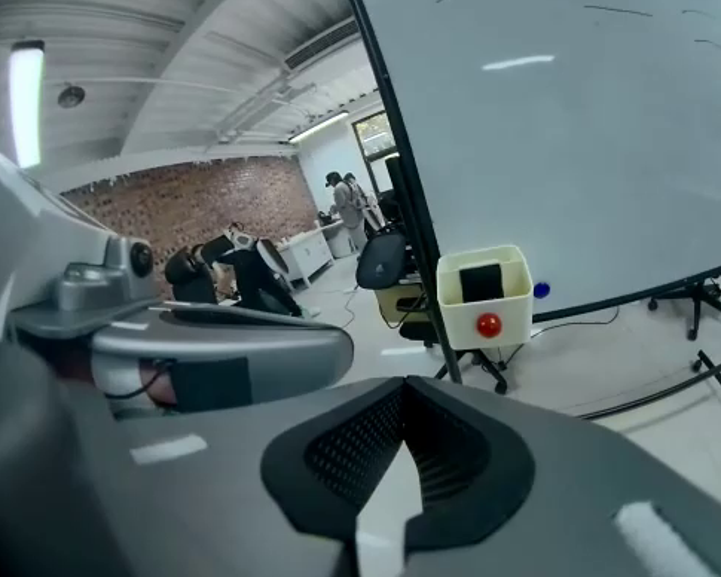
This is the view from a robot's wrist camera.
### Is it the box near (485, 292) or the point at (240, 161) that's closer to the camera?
Going with the box near (485, 292).

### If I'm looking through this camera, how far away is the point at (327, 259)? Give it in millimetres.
Somewhere near 4021 millimetres.

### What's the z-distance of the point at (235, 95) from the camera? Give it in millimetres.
1892 millimetres from the camera.

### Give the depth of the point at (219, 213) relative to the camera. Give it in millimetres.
Around 3080 millimetres.

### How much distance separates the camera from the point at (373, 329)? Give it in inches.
It's about 80.1 inches away.

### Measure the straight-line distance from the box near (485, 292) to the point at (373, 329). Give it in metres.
Around 1.824 metres, point to point.

